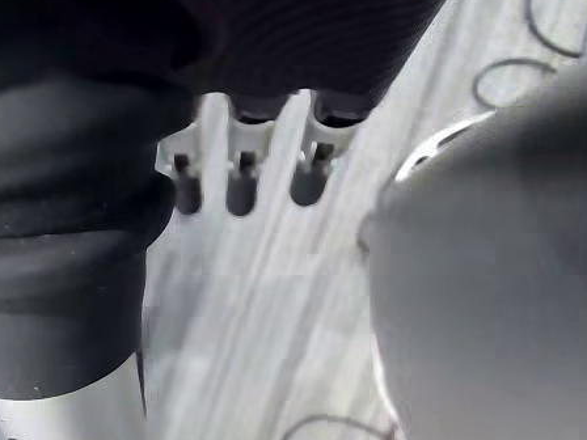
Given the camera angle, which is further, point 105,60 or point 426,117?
point 426,117

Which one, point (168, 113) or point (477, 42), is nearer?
point (168, 113)

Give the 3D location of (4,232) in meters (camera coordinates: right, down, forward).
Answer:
(-0.034, 0.001, 0.043)

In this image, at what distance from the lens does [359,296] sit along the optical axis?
61.3 cm

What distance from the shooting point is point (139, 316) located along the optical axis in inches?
2.47

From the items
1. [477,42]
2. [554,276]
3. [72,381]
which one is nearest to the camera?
[72,381]

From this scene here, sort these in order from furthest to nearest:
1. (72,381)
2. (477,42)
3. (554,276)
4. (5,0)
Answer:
1. (477,42)
2. (554,276)
3. (72,381)
4. (5,0)

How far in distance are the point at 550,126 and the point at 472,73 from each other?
1.609 feet

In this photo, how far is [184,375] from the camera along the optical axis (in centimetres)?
66.6

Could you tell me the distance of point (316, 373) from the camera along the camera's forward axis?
613 mm

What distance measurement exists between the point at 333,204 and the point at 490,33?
0.987ft

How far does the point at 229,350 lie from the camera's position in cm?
65.1

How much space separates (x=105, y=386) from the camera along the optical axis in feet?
0.181

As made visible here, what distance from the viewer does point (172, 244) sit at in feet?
2.297

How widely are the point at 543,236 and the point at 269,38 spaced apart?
135mm

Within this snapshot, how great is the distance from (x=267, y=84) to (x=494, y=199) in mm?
141

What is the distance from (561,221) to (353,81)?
0.107 metres

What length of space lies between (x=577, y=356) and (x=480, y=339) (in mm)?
42

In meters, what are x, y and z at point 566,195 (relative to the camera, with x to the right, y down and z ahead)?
(0.092, -0.007, 0.154)

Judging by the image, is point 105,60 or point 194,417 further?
point 194,417

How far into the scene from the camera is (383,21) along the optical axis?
73mm

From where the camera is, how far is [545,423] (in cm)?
14.2

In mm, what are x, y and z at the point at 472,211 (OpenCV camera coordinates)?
(81, -3, 200)
